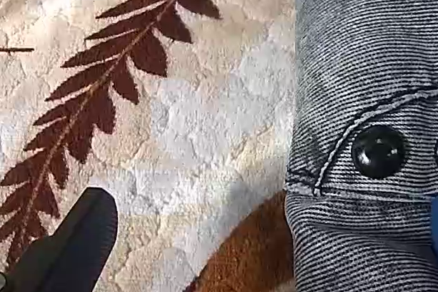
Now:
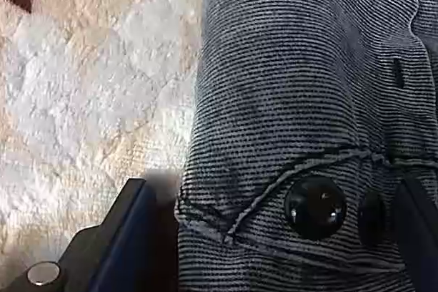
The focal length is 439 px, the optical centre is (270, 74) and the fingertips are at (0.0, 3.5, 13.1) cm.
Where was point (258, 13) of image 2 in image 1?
[318, 14]
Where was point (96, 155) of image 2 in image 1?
[226, 158]
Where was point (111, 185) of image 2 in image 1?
[238, 176]
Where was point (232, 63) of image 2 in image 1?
[307, 58]
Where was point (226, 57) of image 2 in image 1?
[303, 56]
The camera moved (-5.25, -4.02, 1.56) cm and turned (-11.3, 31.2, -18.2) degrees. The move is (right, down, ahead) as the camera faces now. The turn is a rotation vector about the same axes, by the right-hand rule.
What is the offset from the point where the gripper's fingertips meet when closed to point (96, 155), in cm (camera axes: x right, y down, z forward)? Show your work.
Match in image 1: (226, 158)
Lens distortion: significant, but it mostly cancels in the depth
With the camera's turn undone = (226, 158) rotated by (11.3, -31.2, 18.2) degrees = (-70, 13)
Parallax in x = -70 - 96 = -166 px
Pixels from centre = -70 - 270 = -340 px
Depth = (focal length * move right - pixels from centre * move ahead) / parallax = (439 * (-5.25) - (-340) * 1.56) / (-166) = (-2304.75 - (-530.4)) / (-166) = -1774.35 / (-166) = 10.7 cm
Right of the camera ≈ -4.6 cm
Down from the camera ≈ 2.1 cm
Offset = (right, down, depth) - fingertips = (-4.6, 2.1, 10.7) - (0.0, 3.5, 13.1) = (-4.6, -1.4, -2.4) cm
Between the fingers? no
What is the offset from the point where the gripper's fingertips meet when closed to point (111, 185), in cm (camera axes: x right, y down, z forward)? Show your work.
Match in image 1: (238, 176)
Lens distortion: significant, but it mostly cancels in the depth
With the camera's turn undone = (238, 176) rotated by (11.3, -31.2, 18.2) degrees = (-58, 38)
Parallax in x = -58 - 111 = -169 px
Pixels from centre = -58 - 270 = -328 px
Depth = (focal length * move right - pixels from centre * move ahead) / parallax = (439 * (-5.25) - (-328) * 1.56) / (-169) = (-2304.75 - (-511.68)) / (-169) = -1793.07 / (-169) = 10.6 cm
Right of the camera ≈ -4.1 cm
Down from the camera ≈ 2.9 cm
Offset = (right, down, depth) - fingertips = (-4.1, 2.9, 10.6) - (0.0, 3.5, 13.1) = (-4.1, -0.6, -2.5) cm
Between the fingers? maybe
